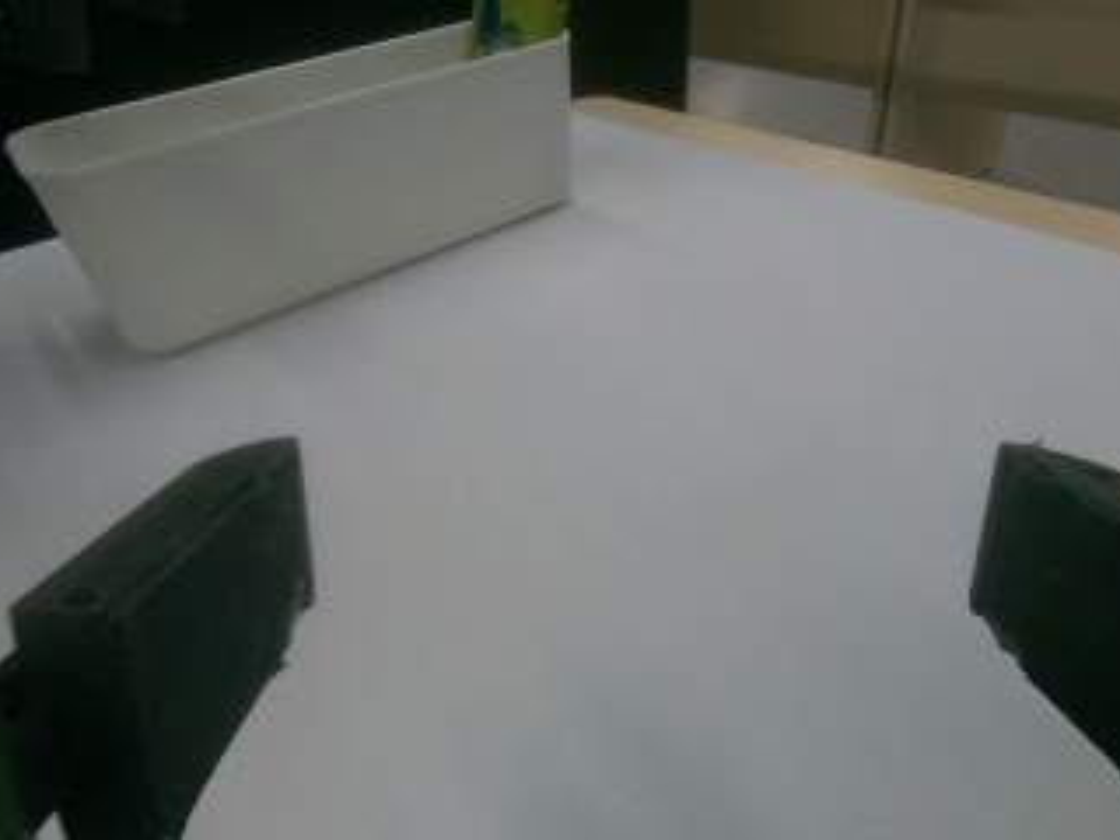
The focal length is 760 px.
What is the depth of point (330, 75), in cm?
45.0
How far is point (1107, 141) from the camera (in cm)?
210.7
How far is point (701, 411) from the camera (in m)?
0.298
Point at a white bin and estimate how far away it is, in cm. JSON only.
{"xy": [243, 190], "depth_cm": 34.7}
